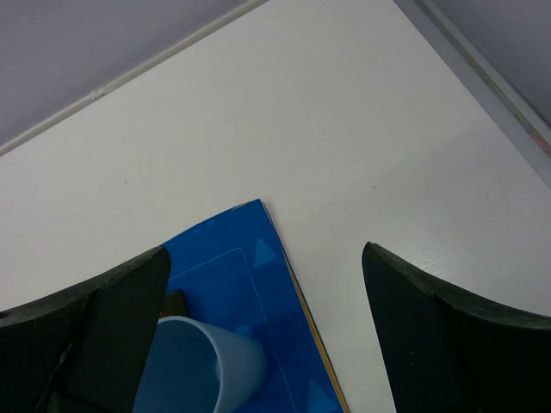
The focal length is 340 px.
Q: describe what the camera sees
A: A pale cup and a small dark object at a blue board with triangle markings on a white surface, with two black gripper fingers at the bottom of the frame.
Q: what's the real distance the light blue cup at (198, 370) to the blue mat at (258, 284)
Use a full sentence.
A: As the crow flies, the light blue cup at (198, 370) to the blue mat at (258, 284) is 4.2 inches.
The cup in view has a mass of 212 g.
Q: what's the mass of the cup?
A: 212 g
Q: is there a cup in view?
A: Yes, there is.
Q: Can you see whether the spot at (27, 239) or the light blue cup at (198, 370) is farther from the camera? Use a full sentence.
A: Depth comparison of the spot at (27, 239) and the light blue cup at (198, 370): the farther is the spot at (27, 239).
